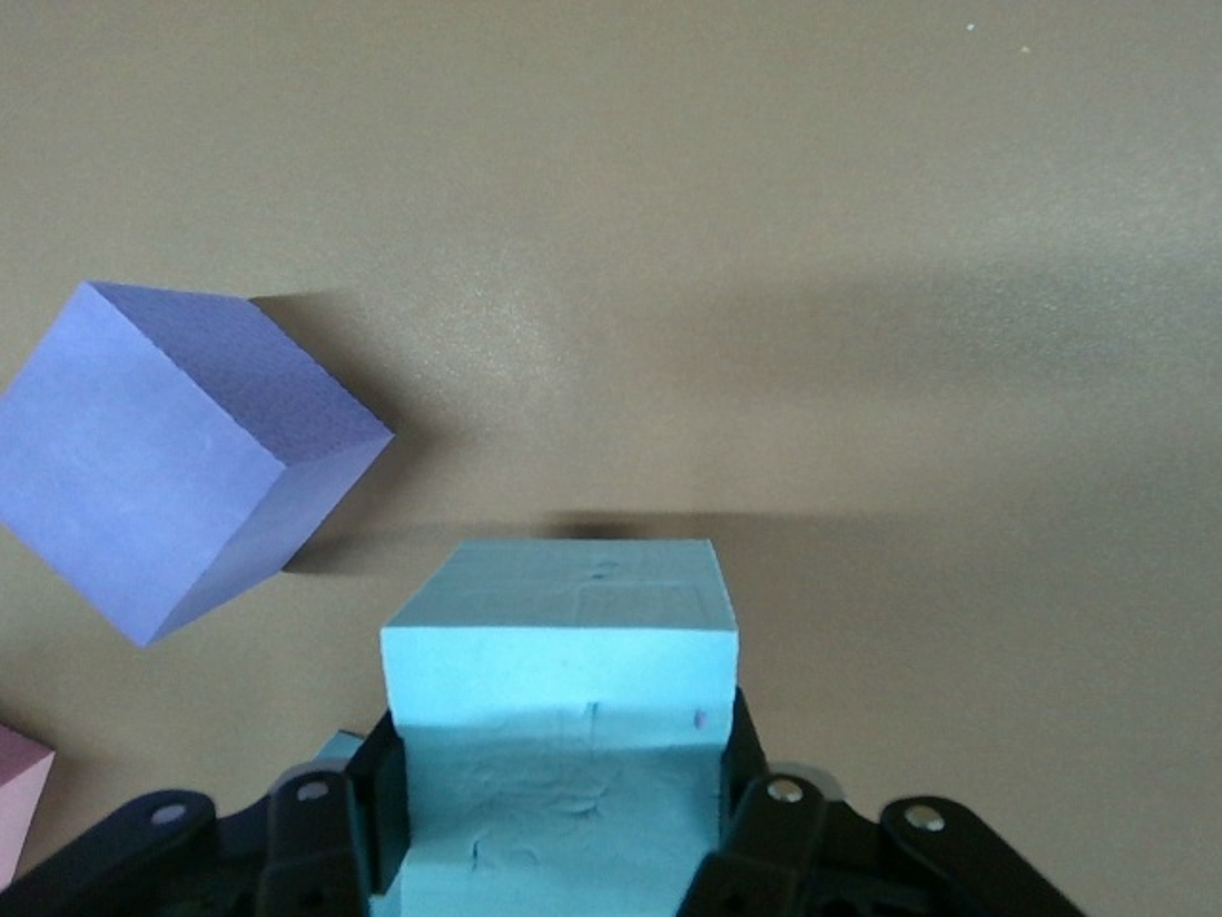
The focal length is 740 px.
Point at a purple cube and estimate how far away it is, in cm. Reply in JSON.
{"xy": [174, 461], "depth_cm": 16.5}
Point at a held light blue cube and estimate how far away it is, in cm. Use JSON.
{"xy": [558, 640], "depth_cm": 12.7}
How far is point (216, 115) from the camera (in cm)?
20.9
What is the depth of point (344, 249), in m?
0.211
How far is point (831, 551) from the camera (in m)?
0.210
